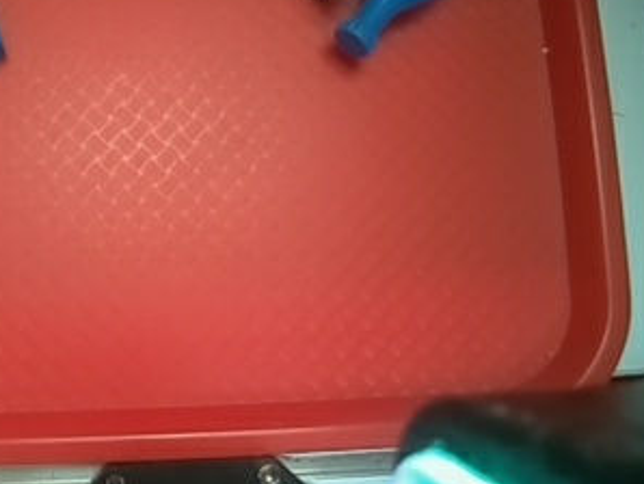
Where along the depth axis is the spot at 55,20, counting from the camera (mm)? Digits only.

297

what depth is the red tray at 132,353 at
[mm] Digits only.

291

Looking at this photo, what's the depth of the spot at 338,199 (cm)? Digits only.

32.2

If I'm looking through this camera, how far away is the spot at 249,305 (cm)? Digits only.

30.7

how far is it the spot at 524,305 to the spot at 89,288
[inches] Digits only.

7.5

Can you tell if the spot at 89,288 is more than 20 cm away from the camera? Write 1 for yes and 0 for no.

1

